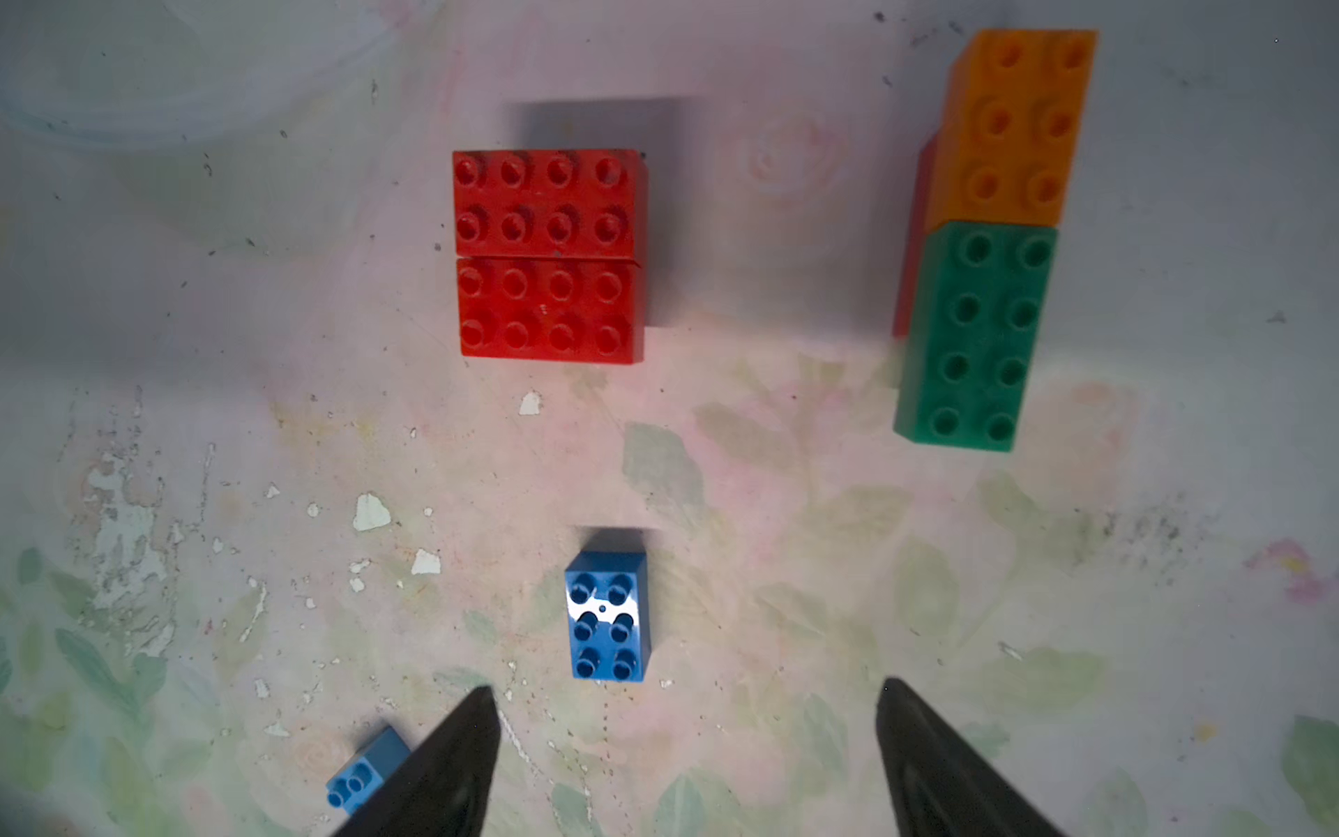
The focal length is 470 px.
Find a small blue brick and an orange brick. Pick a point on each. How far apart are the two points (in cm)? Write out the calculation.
Small blue brick: pixel (607, 577), depth ≈ 19.7 cm
Orange brick: pixel (1020, 71), depth ≈ 13.3 cm
Offset across the image ≈ 19.7 cm
Depth offset = 19.7 − 13.3 = 6.4 cm
Total distance = √(offset across the image² + depth offset²) = √(19.7² + 6.4²) = 20.7 cm
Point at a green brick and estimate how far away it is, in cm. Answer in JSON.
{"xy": [983, 263], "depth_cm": 14.0}
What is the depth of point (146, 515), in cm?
25.4
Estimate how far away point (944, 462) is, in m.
0.191
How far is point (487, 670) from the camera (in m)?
0.238
